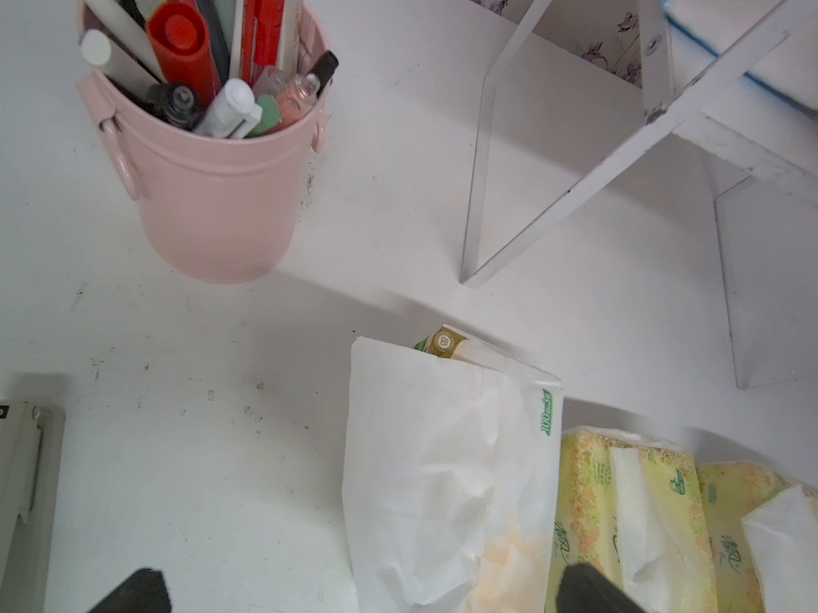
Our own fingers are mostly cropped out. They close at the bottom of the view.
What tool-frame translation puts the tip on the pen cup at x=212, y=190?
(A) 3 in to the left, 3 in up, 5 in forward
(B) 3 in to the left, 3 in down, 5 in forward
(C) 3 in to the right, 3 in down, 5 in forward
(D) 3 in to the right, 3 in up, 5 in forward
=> A
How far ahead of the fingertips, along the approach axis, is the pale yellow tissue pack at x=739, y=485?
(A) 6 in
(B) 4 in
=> A
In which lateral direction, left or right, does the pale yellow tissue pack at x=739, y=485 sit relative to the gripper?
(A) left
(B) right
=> B
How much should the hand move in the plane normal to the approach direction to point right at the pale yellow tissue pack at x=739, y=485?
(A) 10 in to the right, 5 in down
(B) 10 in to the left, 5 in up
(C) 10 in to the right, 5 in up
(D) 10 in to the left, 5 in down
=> A
